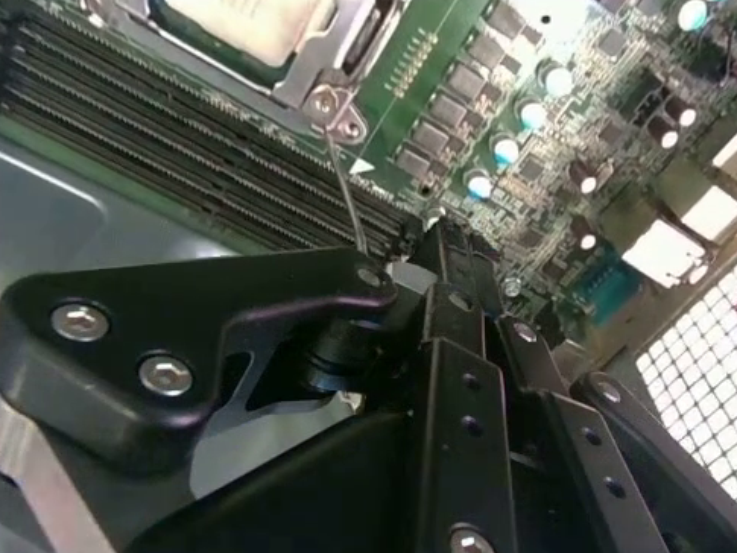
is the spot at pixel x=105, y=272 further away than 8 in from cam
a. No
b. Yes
a. No

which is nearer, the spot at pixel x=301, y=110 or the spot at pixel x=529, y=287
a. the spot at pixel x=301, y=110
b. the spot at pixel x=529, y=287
a. the spot at pixel x=301, y=110

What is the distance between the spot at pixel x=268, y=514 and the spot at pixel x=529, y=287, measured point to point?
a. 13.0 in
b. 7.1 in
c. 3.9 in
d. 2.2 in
b. 7.1 in

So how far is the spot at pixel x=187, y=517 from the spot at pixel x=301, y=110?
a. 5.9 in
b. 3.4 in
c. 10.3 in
a. 5.9 in

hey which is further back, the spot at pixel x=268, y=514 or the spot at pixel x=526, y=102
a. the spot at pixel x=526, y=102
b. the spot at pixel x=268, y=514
a. the spot at pixel x=526, y=102

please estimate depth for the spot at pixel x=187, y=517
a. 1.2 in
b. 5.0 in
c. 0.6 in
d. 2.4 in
d. 2.4 in

